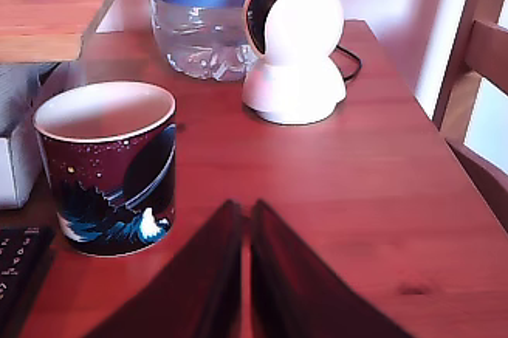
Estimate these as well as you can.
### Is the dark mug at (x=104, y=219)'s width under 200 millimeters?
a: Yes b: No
a

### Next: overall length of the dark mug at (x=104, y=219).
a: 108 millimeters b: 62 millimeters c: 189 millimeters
a

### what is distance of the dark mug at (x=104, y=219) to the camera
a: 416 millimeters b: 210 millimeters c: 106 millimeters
a

